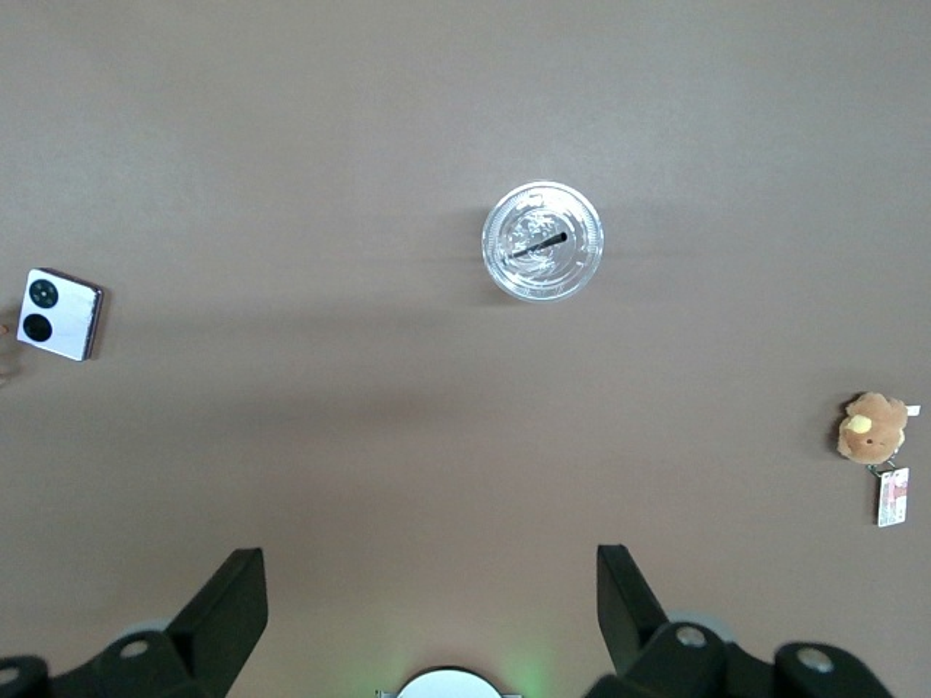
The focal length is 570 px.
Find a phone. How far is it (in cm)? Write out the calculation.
Pixel: (61, 313)
Edge pixels: (49, 352), (68, 276)
Size in the image = √((68 − 49)² + (352 − 276)²) = 78 px
Physical size ≈ 8.9 cm
Depth = focal length × physical size ÷ size in the image = 570 × 8.9 ÷ 78 = 65.0 cm
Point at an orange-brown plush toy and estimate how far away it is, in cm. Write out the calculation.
Pixel: (873, 428)
Edge pixels: (860, 463), (884, 397)
Size in the image = √((884 − 860)² + (463 − 397)²) = 70 px
Physical size ≈ 7.6 cm
Depth = focal length × physical size ÷ size in the image = 570 × 7.6 ÷ 70 = 61.9 cm
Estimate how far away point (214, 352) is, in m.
0.628
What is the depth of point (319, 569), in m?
0.680
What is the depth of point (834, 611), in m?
0.672
